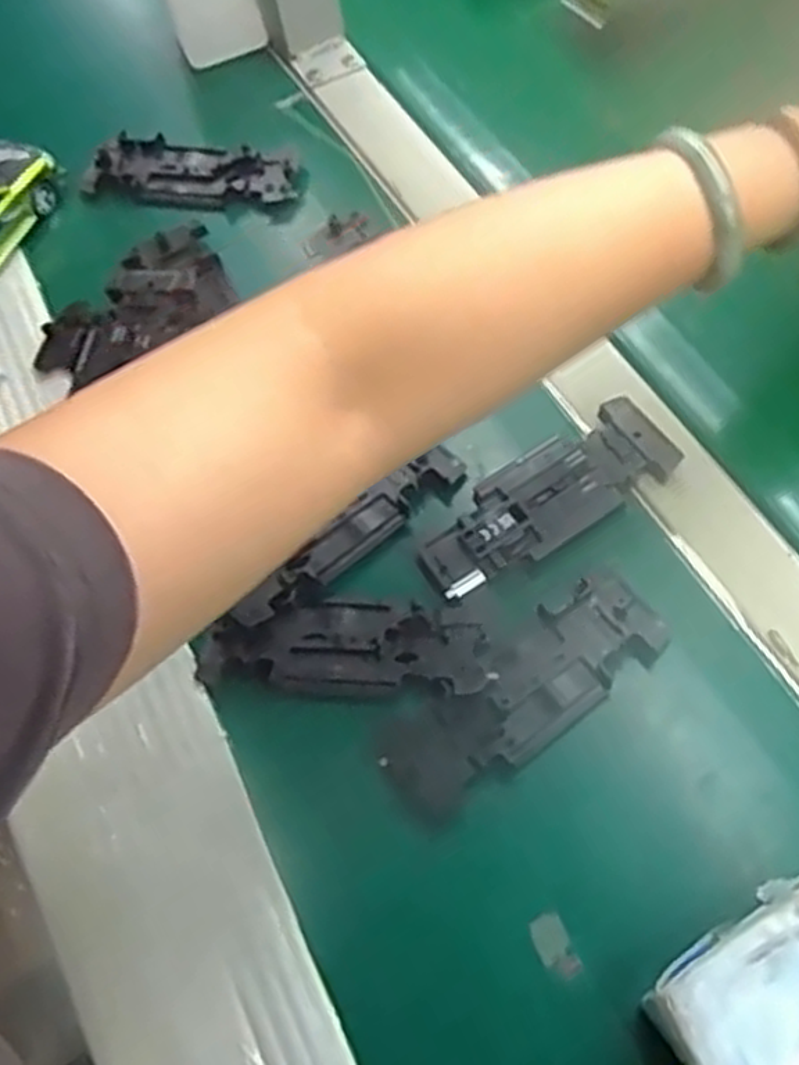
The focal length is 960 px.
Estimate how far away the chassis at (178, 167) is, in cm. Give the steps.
Opposite edges: (93, 160), (301, 187)
Real size ≈ 12.2 cm
Apparent size = √((301 − 93)² + (187 − 160)²) = 210 px
Depth = focal length × real size / apparent size = 960 × 12.2 / 210 = 55.8 cm
